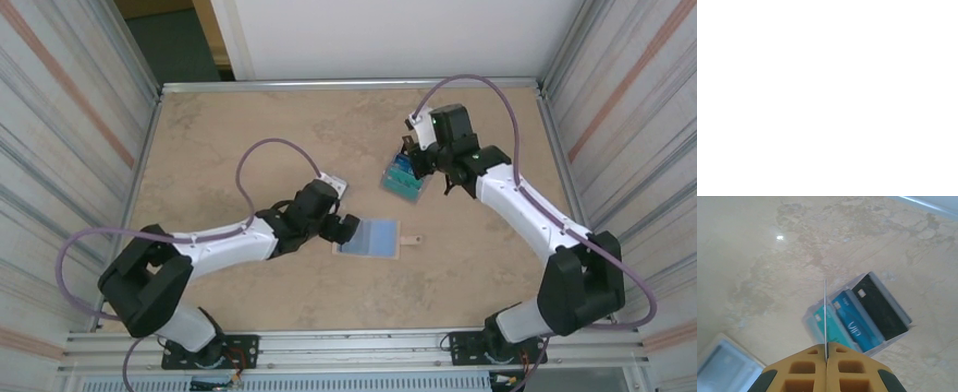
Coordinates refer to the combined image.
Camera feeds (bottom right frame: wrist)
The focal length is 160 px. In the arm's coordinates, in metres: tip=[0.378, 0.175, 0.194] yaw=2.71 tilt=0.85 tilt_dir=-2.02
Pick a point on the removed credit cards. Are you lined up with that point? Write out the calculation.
Removed credit cards: pixel (859, 315)
Spot straight below the gripper: (825, 355)
Offset right in the image ~ 0.046 m
Offset up in the image ~ 0.051 m
Image right, in the arm's axes = (cos(yaw), sin(yaw)) = (cos(2.71), sin(2.71)) = (-0.908, 0.418)
Image up, in the arm's axes = (-sin(yaw), cos(yaw)) = (-0.418, -0.908)
Move = offset right * image right + offset up * image up = 0.046 * (-0.908, 0.418) + 0.051 * (-0.418, -0.908) = (-0.063, -0.027) m
New position = tip + move = (0.378, 0.175) + (-0.063, -0.027) = (0.315, 0.148) m
Length of the move = sqrt((-0.063)**2 + (-0.027)**2) = 0.069 m
Lined up (within 0.02 m)? 0.069 >= 0.02, so no
